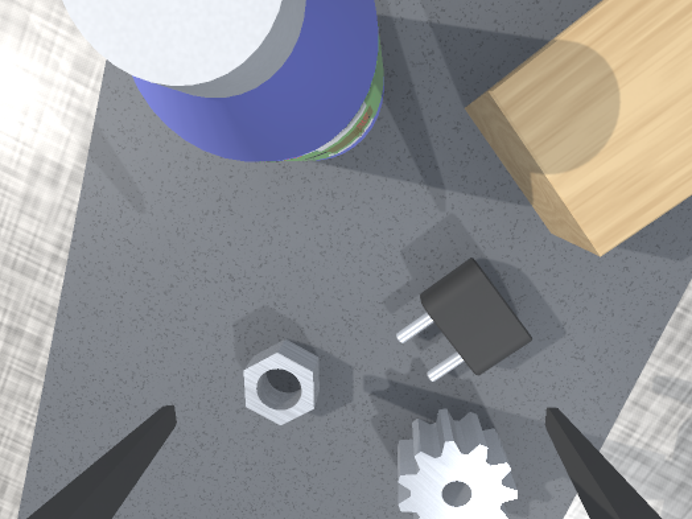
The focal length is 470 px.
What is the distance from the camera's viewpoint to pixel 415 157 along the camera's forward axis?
166 millimetres

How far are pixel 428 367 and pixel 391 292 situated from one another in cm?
3.4

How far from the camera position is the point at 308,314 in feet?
0.597

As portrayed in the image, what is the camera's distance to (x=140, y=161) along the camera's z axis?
17.6cm

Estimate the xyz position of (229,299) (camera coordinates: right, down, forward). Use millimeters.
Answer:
(-45, 15, 184)

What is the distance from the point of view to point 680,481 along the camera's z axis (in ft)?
0.596

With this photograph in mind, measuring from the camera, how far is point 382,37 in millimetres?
159

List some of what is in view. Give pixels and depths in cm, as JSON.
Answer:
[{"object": "gear", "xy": [449, 461], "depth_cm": 16.5}, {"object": "charger", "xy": [469, 320], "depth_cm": 15.8}, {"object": "block", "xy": [650, 94], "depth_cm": 11.5}, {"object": "bottle", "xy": [238, 45], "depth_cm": 6.3}, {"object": "nut", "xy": [275, 398], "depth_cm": 18.4}]

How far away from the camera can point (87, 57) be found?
17.1 centimetres

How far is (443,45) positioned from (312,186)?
0.213ft

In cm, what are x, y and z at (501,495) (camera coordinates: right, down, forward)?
(5.7, 8.6, 16.6)

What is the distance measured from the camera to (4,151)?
181 millimetres

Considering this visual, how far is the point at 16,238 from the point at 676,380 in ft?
0.849

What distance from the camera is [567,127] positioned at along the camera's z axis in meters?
0.119

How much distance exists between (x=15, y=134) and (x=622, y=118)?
19.9 cm

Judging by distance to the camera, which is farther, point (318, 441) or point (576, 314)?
point (318, 441)

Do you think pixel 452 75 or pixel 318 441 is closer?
pixel 452 75
